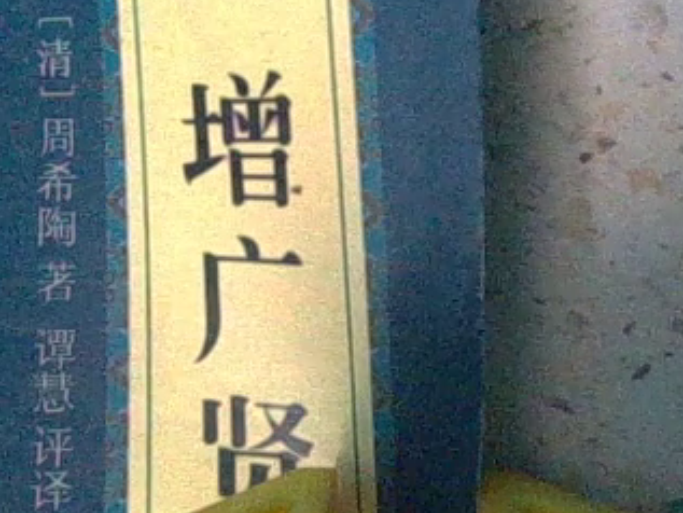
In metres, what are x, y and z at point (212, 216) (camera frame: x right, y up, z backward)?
(-0.014, 0.004, -0.093)

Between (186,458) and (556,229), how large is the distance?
49mm

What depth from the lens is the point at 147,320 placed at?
99mm

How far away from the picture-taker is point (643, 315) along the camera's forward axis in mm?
84

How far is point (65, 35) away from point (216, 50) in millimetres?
21

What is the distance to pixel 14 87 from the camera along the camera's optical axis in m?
0.103

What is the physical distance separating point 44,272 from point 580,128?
0.214 feet

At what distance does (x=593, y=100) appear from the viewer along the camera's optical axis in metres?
0.082

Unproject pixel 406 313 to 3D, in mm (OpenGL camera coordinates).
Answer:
(7, -6, -85)

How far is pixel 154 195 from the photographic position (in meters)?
0.096

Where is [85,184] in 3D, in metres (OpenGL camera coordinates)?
(-0.030, 0.009, -0.100)

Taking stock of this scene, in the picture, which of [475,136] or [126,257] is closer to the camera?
[475,136]

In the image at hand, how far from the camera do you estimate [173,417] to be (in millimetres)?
99

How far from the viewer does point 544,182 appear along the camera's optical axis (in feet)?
0.282

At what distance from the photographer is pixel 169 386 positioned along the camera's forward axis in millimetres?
99

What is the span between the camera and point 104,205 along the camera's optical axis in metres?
0.099

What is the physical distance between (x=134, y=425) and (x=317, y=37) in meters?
0.050

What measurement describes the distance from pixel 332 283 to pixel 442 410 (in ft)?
0.056

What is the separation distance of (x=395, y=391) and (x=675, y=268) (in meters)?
0.030

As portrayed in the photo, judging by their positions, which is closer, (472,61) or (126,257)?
(472,61)
